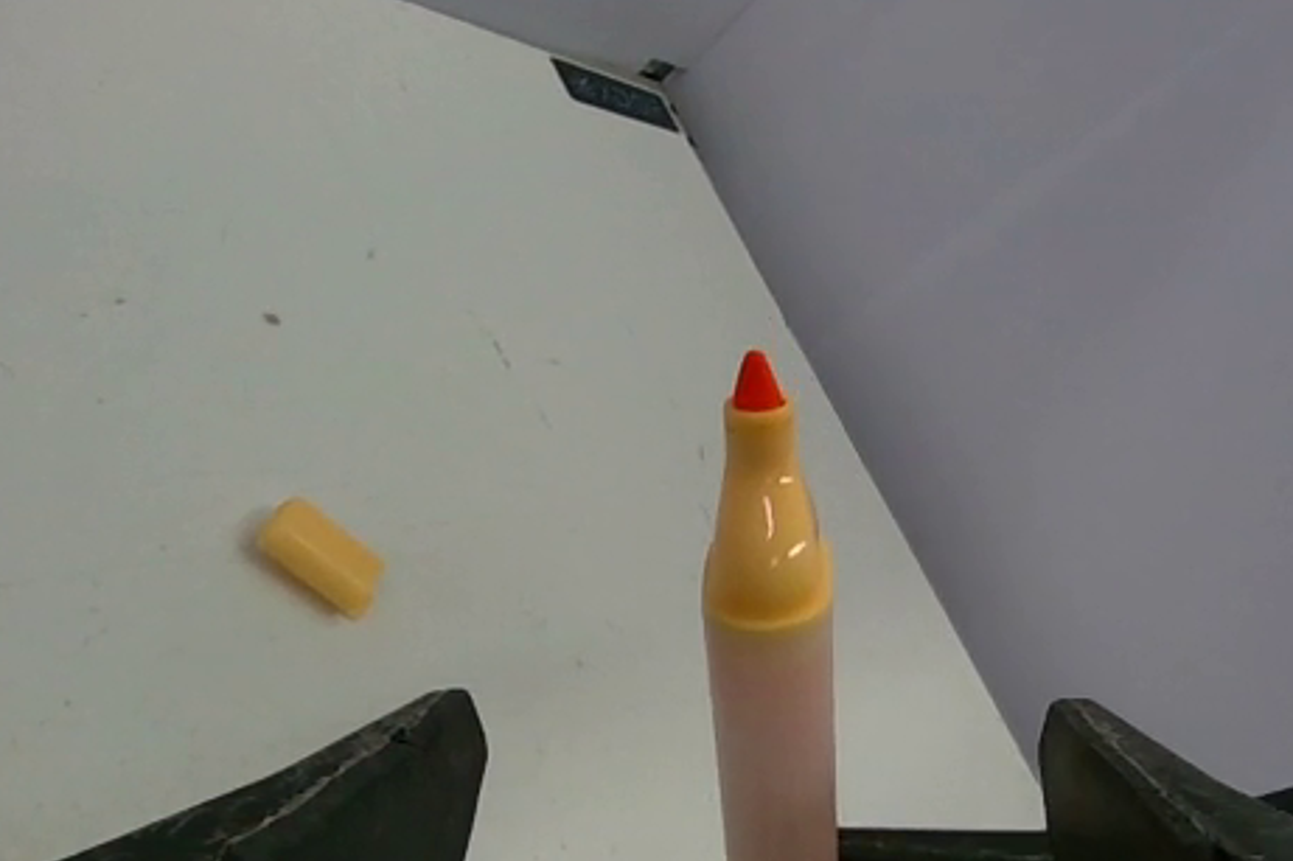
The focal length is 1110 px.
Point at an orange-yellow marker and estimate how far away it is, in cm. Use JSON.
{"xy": [769, 573], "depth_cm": 11.2}
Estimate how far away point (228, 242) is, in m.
0.425
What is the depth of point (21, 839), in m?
0.284
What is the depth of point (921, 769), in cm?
61.2
